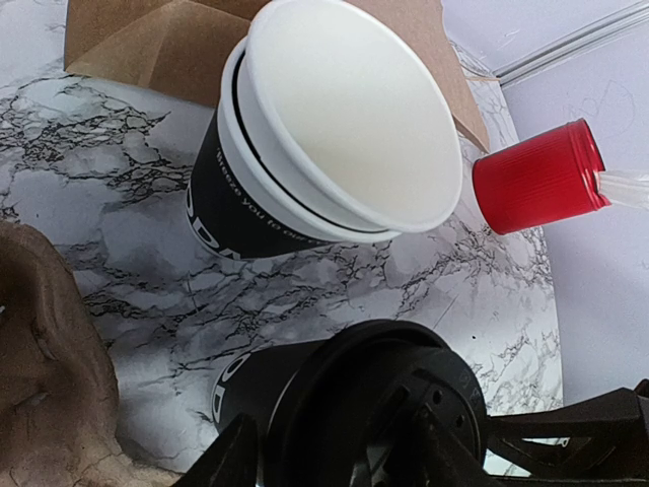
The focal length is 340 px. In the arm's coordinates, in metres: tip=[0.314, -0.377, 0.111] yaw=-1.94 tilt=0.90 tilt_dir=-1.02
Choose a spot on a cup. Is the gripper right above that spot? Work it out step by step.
Cup: pixel (332, 403)
Going straight down, the gripper lands at: (334, 428)
Error right in the image ≈ -0.007 m
Error up in the image ≈ 0.009 m
Image right, in the arm's axes = (cos(yaw), sin(yaw)) = (cos(-1.94), sin(-1.94)) = (-0.361, -0.933)
Image up, in the arm's axes = (-sin(yaw), cos(yaw)) = (0.933, -0.361)
Move = error right · image right + error up · image up = -0.007 · (-0.361, -0.933) + 0.009 · (0.933, -0.361) = (0.011, 0.003) m
Goal = tip + move = (0.314, -0.377) + (0.011, 0.003) = (0.325, -0.374) m
Length of the move = √(0.011² + 0.003²) = 0.011 m
Lined up (within 0.02 m)? 0.011 < 0.02, so yes
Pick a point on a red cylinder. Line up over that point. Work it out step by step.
Red cylinder: pixel (539, 182)
Going straight down, the gripper lands at: (334, 428)
Error right in the image ≈ 0.303 m
Error up in the image ≈ 0.176 m
Image right, in the arm's axes = (cos(yaw), sin(yaw)) = (cos(-1.94), sin(-1.94)) = (-0.361, -0.933)
Image up, in the arm's axes = (-sin(yaw), cos(yaw)) = (0.933, -0.361)
Move = error right · image right + error up · image up = 0.303 · (-0.361, -0.933) + 0.176 · (0.933, -0.361) = (0.055, -0.346) m
Goal = tip + move = (0.314, -0.377) + (0.055, -0.346) = (0.369, -0.723) m
Length of the move = √(0.055² + (-0.346)²) = 0.350 m
Lined up before moving (within 0.02 m)? 0.350 ≥ 0.02, so no
